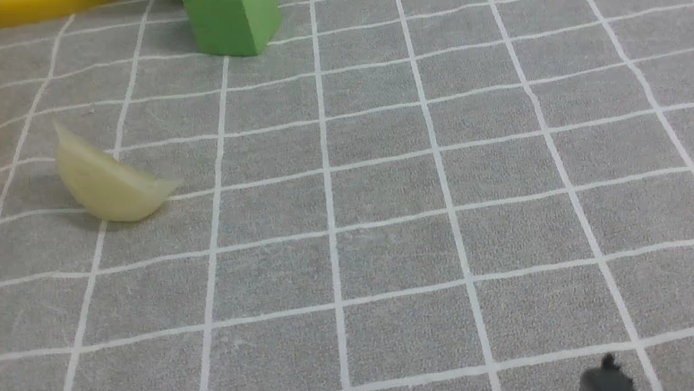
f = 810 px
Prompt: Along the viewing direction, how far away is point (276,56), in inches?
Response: 18

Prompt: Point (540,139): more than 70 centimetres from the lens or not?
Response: No.

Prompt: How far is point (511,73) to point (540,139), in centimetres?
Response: 5

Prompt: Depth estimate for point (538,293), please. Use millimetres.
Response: 296

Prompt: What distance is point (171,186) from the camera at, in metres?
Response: 0.37

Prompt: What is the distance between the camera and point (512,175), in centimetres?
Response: 35

